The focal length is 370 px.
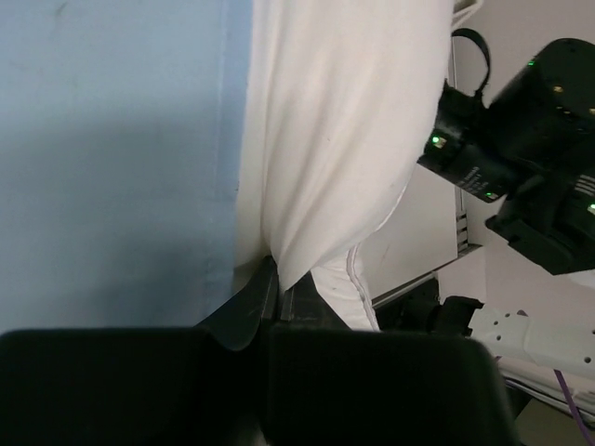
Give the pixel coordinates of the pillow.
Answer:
(335,139)

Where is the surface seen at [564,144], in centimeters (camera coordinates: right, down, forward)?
(16.6, -5.1, 22.5)

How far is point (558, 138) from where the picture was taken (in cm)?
22.1

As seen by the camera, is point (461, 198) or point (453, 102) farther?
point (461, 198)

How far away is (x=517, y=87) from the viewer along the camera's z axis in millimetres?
223

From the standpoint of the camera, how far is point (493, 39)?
706mm

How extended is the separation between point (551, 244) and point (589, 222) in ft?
0.09

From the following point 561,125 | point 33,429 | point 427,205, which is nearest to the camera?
point 33,429

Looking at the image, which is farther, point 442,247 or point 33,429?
point 442,247

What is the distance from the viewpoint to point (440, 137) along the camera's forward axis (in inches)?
10.58

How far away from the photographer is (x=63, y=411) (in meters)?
0.03

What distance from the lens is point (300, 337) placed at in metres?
0.04

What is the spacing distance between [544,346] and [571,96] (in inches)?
14.24

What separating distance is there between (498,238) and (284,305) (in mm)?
824

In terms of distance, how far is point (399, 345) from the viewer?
1.32 inches

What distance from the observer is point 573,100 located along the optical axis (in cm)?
20.2

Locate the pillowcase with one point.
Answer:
(112, 157)

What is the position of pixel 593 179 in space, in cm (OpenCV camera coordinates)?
(19.8, -3.1, 24.2)

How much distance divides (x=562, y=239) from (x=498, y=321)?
0.29 meters
